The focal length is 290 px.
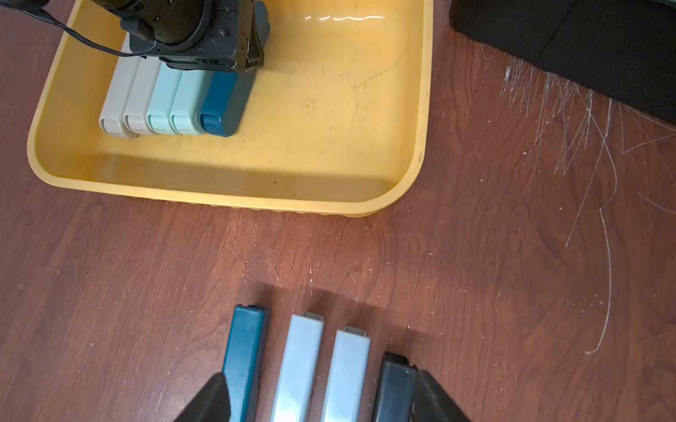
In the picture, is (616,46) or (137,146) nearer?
(616,46)

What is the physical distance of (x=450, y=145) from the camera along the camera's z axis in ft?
0.96

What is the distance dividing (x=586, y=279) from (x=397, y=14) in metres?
0.29

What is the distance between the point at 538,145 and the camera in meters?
0.28

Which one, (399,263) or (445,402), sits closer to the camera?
(445,402)

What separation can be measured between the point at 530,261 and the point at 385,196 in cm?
15.0

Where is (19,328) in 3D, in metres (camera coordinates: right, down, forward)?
(-0.324, 0.112, 0.276)

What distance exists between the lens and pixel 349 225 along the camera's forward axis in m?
0.28

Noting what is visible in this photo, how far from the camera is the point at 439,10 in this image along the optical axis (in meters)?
0.34

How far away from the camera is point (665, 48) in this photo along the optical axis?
230 millimetres

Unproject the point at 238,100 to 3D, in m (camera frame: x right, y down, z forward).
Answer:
(-0.106, -0.108, 0.308)

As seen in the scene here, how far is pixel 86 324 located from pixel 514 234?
0.41 m

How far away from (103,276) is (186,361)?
123 mm

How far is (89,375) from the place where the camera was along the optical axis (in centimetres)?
26.0

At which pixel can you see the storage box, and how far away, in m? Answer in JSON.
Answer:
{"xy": [232, 180], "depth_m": 0.301}

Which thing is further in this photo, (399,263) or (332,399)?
(399,263)

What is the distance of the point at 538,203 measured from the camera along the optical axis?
10.65 inches

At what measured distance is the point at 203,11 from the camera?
0.22 m
